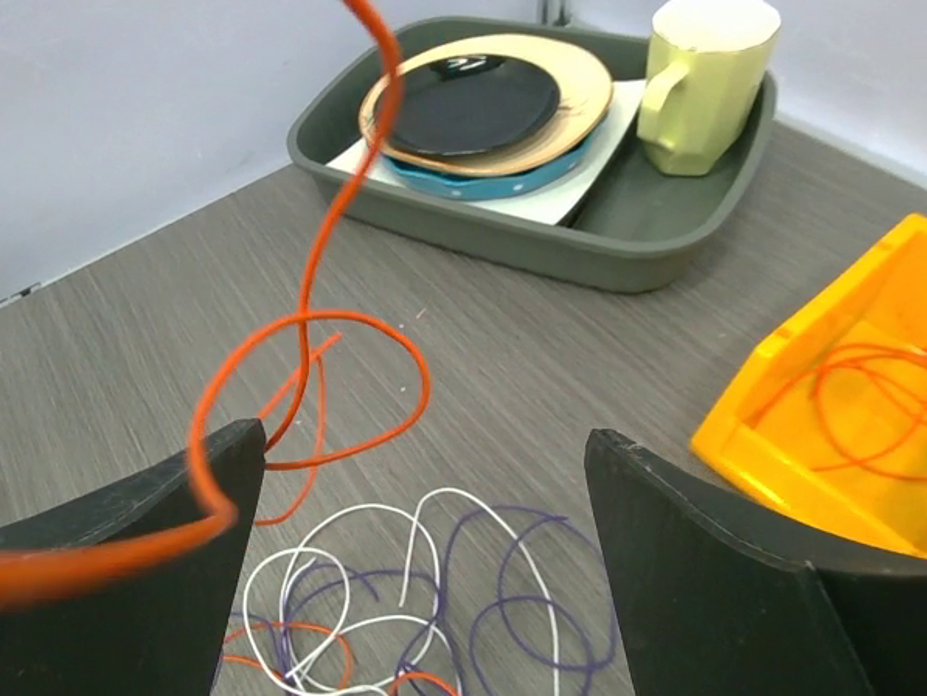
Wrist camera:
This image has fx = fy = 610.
The distance separating the orange bin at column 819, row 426 from the fingertips is 30.8cm.
